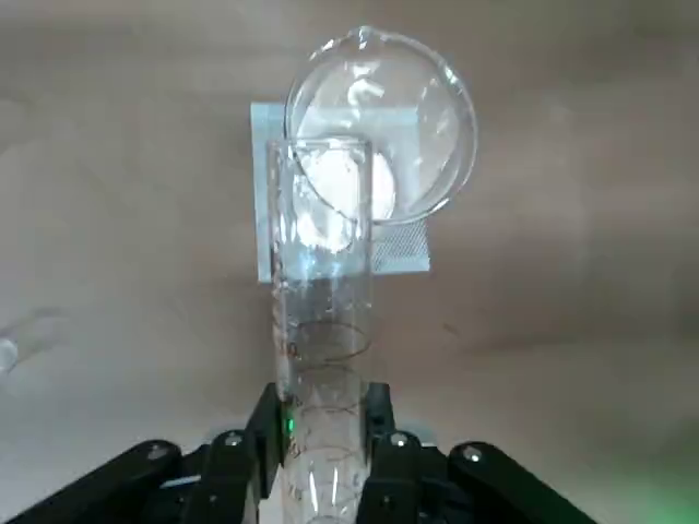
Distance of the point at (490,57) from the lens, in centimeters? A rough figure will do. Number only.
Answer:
48
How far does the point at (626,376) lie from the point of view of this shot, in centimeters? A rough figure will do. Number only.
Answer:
49
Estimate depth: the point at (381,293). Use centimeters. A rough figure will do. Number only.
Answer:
44
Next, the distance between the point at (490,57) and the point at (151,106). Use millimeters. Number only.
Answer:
370
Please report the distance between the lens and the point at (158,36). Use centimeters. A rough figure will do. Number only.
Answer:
42
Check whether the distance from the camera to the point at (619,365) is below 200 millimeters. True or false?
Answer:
false
